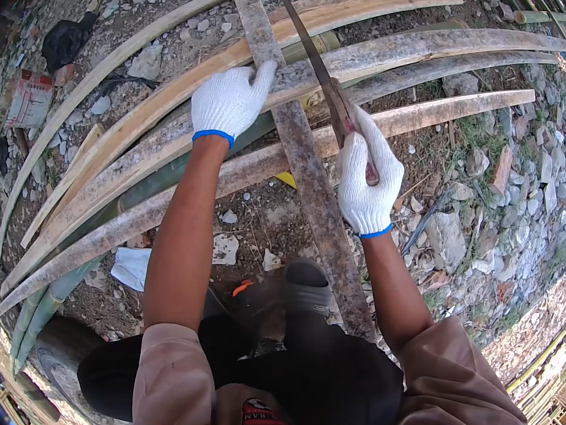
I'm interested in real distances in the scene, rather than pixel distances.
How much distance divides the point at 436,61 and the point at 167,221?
63.4 centimetres

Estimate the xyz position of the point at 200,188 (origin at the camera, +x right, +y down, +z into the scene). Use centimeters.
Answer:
(-9.4, -2.6, 26.3)

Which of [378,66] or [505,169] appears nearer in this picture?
[378,66]

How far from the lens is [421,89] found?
45.9cm

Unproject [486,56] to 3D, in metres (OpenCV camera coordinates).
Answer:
(0.550, -0.445, 0.379)

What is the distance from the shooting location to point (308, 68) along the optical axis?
30.7 centimetres

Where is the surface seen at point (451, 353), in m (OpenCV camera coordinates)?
(0.213, 0.188, 0.217)

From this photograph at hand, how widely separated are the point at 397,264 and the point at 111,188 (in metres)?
0.47

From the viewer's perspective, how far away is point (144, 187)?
0.38 m

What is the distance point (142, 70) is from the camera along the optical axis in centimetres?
41.3

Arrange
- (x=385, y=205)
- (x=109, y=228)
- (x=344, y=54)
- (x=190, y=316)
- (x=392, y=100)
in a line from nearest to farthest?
(x=190, y=316), (x=385, y=205), (x=344, y=54), (x=109, y=228), (x=392, y=100)

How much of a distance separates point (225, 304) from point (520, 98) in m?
1.06

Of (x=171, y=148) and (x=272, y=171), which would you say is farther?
(x=272, y=171)

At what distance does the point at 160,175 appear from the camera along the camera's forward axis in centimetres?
38.1

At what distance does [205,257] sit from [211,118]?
167 millimetres

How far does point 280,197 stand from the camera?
0.49 meters

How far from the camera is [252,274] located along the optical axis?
21.36 inches

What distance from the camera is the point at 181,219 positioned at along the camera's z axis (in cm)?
24.7

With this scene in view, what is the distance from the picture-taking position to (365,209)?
0.27 meters

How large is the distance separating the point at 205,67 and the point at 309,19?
0.21 m

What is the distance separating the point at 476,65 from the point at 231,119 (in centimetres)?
63.7

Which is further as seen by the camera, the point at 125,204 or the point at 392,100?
the point at 392,100

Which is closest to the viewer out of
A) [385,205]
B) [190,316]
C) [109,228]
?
[190,316]
